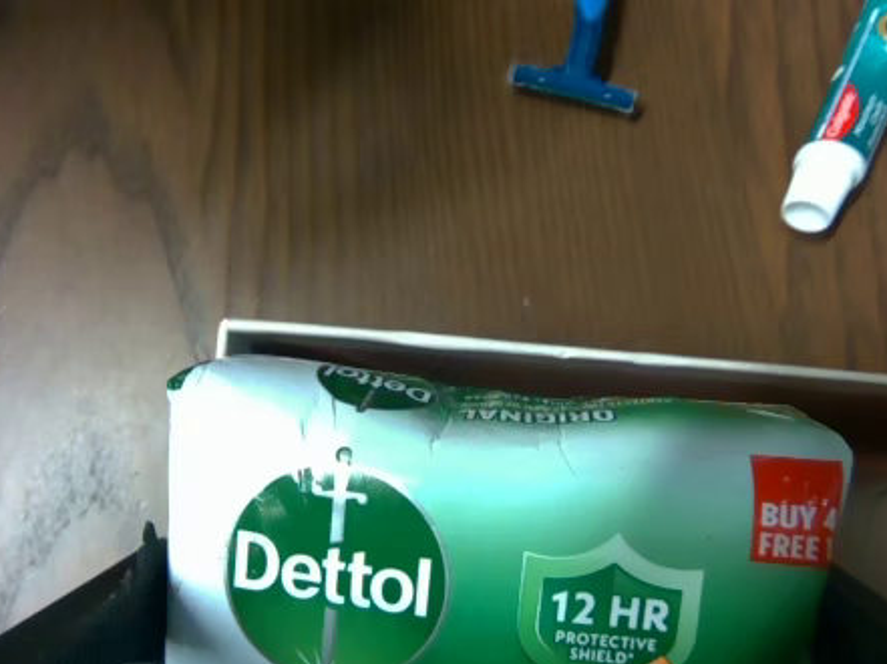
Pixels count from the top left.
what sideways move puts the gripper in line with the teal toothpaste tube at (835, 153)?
4.4 in to the right
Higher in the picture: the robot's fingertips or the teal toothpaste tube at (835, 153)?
the teal toothpaste tube at (835, 153)
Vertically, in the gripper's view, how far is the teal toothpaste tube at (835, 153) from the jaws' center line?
1.8 in up
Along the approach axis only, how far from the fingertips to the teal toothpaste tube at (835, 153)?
approximately 5.6 in
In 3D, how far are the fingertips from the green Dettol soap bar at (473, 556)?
approximately 0.9 in
